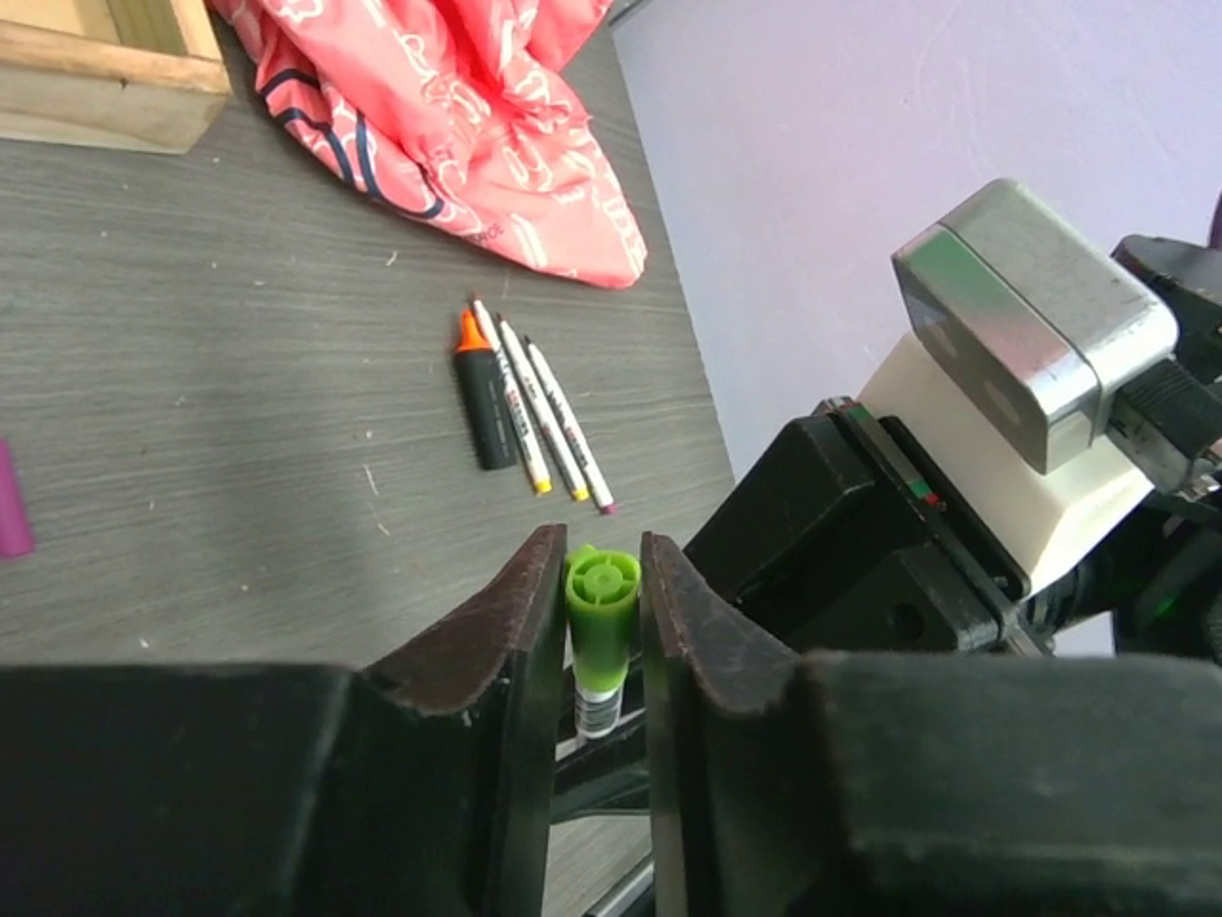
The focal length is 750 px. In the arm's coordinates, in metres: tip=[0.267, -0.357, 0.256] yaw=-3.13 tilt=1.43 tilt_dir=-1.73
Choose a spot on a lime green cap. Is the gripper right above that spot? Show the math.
Lime green cap: pixel (604, 577)
Where the gripper would land: (130, 680)
Error right in the image ~ -0.018 m, after correcting for the viewing angle (in raw pixels, the point is right of the landing spot)
Error up in the image ~ -0.014 m, after correcting for the viewing angle (in raw pixels, the point is above the landing spot)
Image right, in the arm's axes = (cos(yaw), sin(yaw)) = (cos(-3.13), sin(-3.13)) = (-1.000, -0.012)
Image up, in the arm's axes = (-sin(yaw), cos(yaw)) = (0.012, -1.000)
Move = error right * image right + error up * image up = -0.018 * (-1.000, -0.012) + (-0.014) * (0.012, -1.000) = (0.018, 0.014) m
Goal = tip + move = (0.267, -0.357) + (0.018, 0.014) = (0.285, -0.343) m
Length of the move = sqrt(0.018**2 + 0.014**2) = 0.023 m
Lined up (within 0.02 m)? 0.023 >= 0.02, so no
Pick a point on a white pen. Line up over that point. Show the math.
White pen: pixel (600, 491)
Where the gripper would land: (130, 680)
Error right in the image ~ 0.251 m
Error up in the image ~ 0.163 m
Image right, in the arm's axes = (cos(yaw), sin(yaw)) = (cos(-3.13), sin(-3.13)) = (-1.000, -0.012)
Image up, in the arm's axes = (-sin(yaw), cos(yaw)) = (0.012, -1.000)
Move = error right * image right + error up * image up = 0.251 * (-1.000, -0.012) + 0.163 * (0.012, -1.000) = (-0.249, -0.166) m
Goal = tip + move = (0.267, -0.357) + (-0.249, -0.166) = (0.018, -0.523) m
Length of the move = sqrt((-0.249)**2 + (-0.166)**2) = 0.299 m
Lined up before moving (within 0.02 m)? 0.299 >= 0.02, so no
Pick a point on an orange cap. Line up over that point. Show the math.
Orange cap: pixel (472, 339)
Where the gripper would land: (130, 680)
Error right in the image ~ 0.126 m
Error up in the image ~ 0.219 m
Image right, in the arm's axes = (cos(yaw), sin(yaw)) = (cos(-3.13), sin(-3.13)) = (-1.000, -0.012)
Image up, in the arm's axes = (-sin(yaw), cos(yaw)) = (0.012, -1.000)
Move = error right * image right + error up * image up = 0.126 * (-1.000, -0.012) + 0.219 * (0.012, -1.000) = (-0.123, -0.221) m
Goal = tip + move = (0.267, -0.357) + (-0.123, -0.221) = (0.144, -0.578) m
Length of the move = sqrt((-0.123)**2 + (-0.221)**2) = 0.253 m
Lined up before moving (within 0.02 m)? 0.253 >= 0.02, so no
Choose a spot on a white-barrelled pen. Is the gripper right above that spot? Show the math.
White-barrelled pen: pixel (537, 467)
Where the gripper would land: (130, 680)
Error right in the image ~ 0.191 m
Error up in the image ~ 0.159 m
Image right, in the arm's axes = (cos(yaw), sin(yaw)) = (cos(-3.13), sin(-3.13)) = (-1.000, -0.012)
Image up, in the arm's axes = (-sin(yaw), cos(yaw)) = (0.012, -1.000)
Move = error right * image right + error up * image up = 0.191 * (-1.000, -0.012) + 0.159 * (0.012, -1.000) = (-0.189, -0.161) m
Goal = tip + move = (0.267, -0.357) + (-0.189, -0.161) = (0.078, -0.518) m
Length of the move = sqrt((-0.189)**2 + (-0.161)**2) = 0.248 m
Lined up (within 0.02 m)? 0.248 >= 0.02, so no
